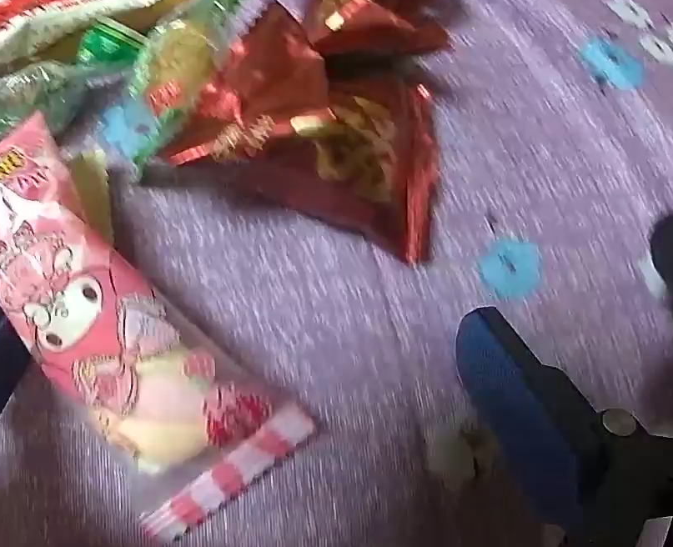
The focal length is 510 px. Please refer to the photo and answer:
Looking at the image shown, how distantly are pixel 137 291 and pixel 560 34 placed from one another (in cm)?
16.2

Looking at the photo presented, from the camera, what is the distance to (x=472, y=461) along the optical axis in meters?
0.113

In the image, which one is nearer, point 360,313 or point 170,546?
point 170,546

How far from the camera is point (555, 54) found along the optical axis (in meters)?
0.161

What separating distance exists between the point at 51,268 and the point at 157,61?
0.189 ft

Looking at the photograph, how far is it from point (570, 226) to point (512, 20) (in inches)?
3.28

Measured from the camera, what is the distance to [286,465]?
107mm

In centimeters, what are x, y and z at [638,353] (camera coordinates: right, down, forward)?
(8.8, 2.7, 13.0)

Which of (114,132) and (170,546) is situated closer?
(170,546)

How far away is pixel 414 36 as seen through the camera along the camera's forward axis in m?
0.130

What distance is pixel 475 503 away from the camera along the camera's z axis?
11.0 cm

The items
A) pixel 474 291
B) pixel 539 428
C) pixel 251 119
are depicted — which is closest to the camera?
pixel 539 428

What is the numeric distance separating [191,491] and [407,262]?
0.075 metres

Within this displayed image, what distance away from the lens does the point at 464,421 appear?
11.7cm

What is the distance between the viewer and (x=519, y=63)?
6.54 inches

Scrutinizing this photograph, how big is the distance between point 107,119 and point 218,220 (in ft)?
0.153

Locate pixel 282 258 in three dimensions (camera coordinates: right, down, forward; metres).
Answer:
(-0.013, -0.004, 0.125)

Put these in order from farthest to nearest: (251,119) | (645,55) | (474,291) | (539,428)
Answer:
(645,55)
(474,291)
(251,119)
(539,428)

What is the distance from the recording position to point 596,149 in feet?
0.509

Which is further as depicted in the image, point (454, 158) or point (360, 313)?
point (454, 158)

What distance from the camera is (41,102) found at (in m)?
0.113

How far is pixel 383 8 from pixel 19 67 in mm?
104

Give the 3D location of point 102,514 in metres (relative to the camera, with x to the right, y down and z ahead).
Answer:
(-0.047, 0.055, 0.095)
